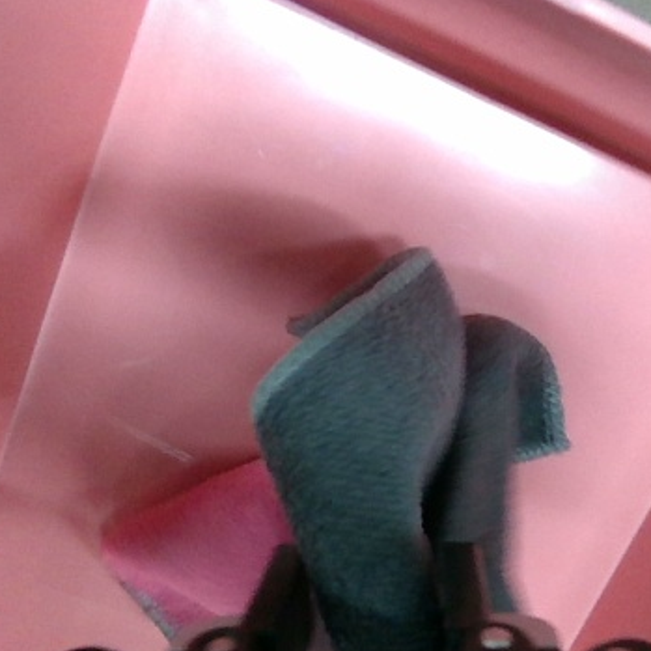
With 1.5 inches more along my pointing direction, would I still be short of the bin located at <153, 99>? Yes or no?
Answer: yes
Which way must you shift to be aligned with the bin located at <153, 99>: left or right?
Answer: Confirmed: left.
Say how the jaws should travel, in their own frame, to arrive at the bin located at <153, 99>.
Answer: You'd move 2.7 inches left, 4.6 inches up and 2.4 inches forward.
